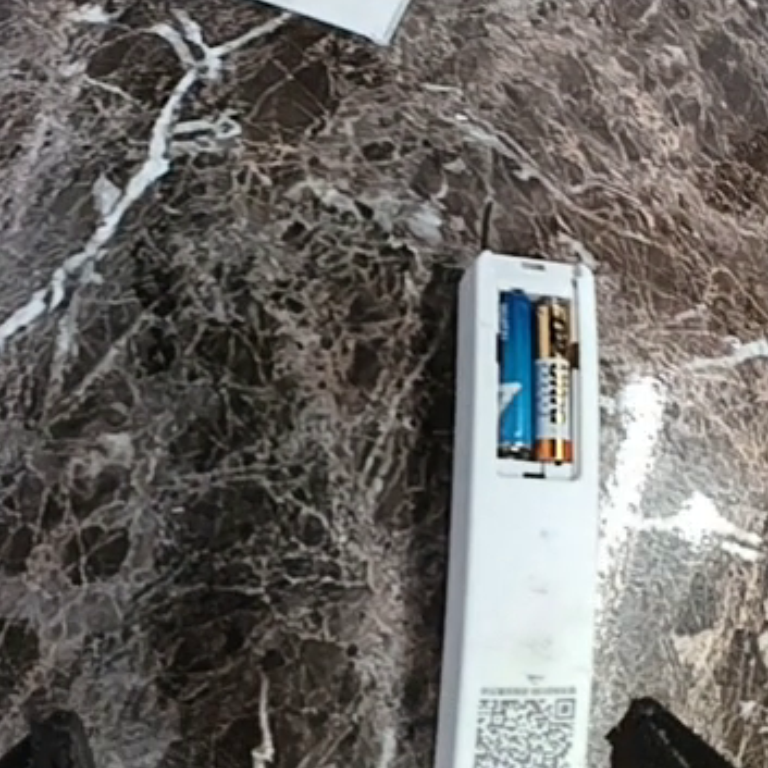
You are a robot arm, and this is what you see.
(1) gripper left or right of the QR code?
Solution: left
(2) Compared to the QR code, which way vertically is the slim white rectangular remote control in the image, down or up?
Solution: up
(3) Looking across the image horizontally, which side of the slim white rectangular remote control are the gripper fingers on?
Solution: left
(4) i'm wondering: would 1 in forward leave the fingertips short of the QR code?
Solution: yes
